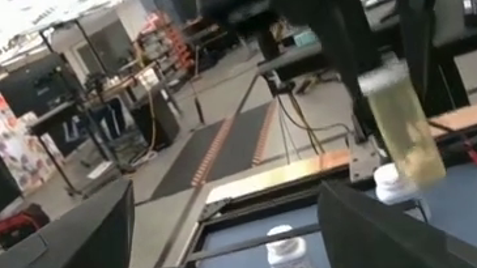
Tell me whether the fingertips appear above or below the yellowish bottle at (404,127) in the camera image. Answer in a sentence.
In the camera image, the fingertips are below the yellowish bottle at (404,127).
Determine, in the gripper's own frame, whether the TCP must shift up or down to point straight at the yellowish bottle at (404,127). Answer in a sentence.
For pointing at the yellowish bottle at (404,127), the required vertical shift in the end effector's frame is down.
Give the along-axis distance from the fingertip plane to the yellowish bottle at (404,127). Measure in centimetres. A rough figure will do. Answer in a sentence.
The approach-axis offset between the TCP and the yellowish bottle at (404,127) is 11 centimeters.
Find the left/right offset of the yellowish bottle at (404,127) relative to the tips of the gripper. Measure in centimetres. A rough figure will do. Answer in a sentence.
The horizontal offset in the image from the tool tip to the yellowish bottle at (404,127) is 10 centimeters right.
